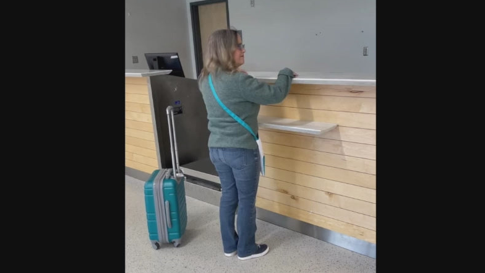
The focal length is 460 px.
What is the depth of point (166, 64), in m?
4.250
